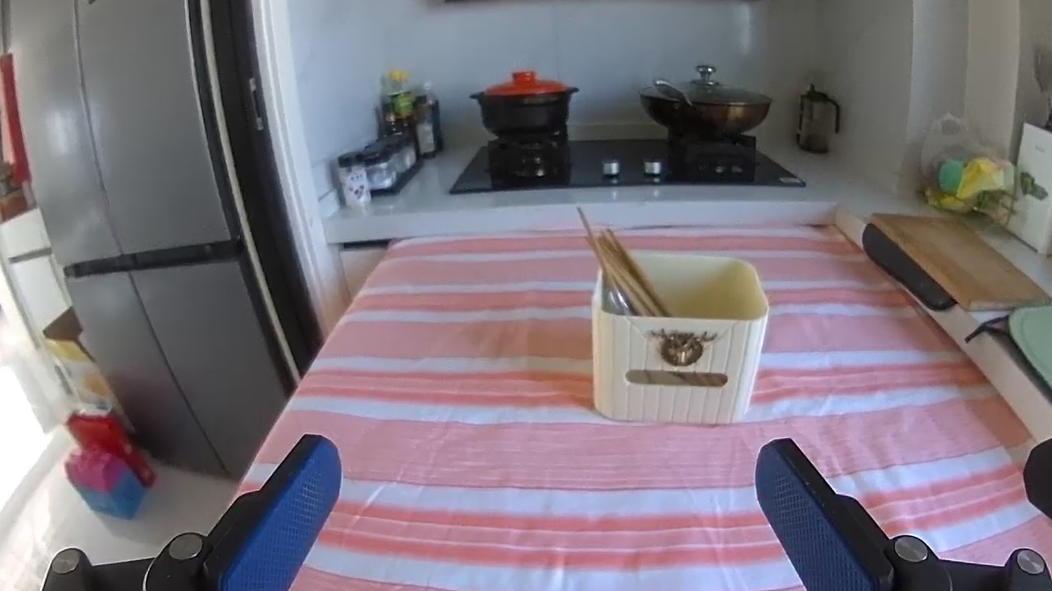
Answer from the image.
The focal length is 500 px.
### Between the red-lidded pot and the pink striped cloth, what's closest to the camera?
pink striped cloth

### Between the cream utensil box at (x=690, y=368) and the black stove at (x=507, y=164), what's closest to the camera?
cream utensil box

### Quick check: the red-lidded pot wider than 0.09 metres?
Yes.

